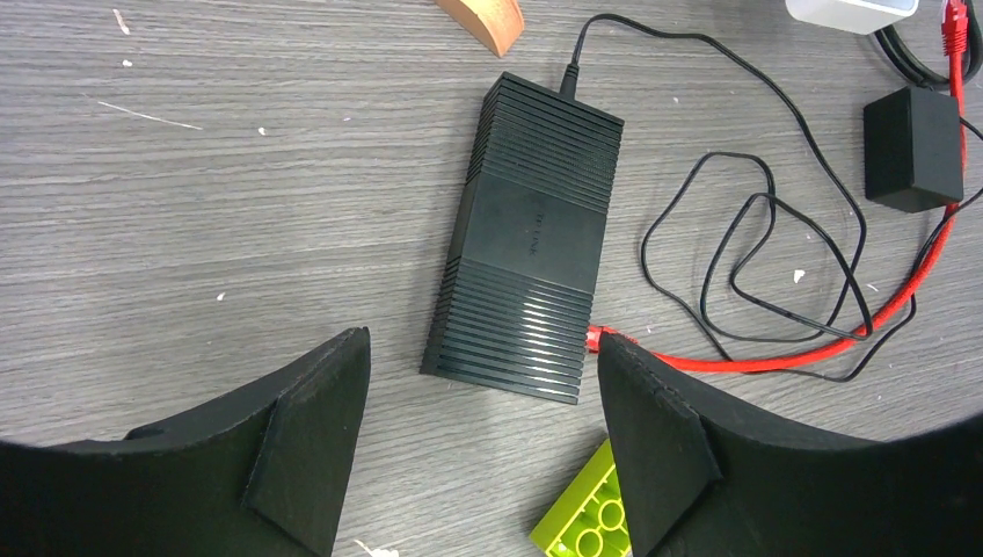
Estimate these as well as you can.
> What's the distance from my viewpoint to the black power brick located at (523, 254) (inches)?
8.5in.
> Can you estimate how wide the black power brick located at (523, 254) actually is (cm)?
6.7cm.
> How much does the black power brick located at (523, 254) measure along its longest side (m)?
0.137m.
